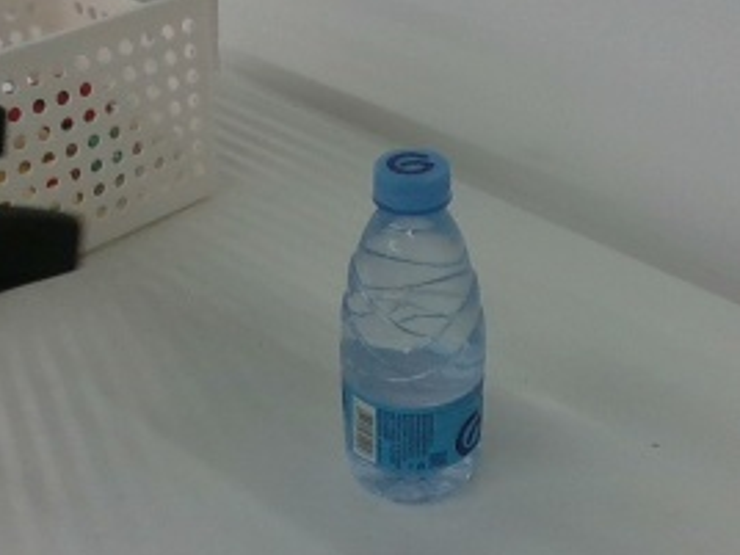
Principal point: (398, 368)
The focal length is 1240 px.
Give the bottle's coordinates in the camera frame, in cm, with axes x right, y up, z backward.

[0.6, 2.2, -52.4]

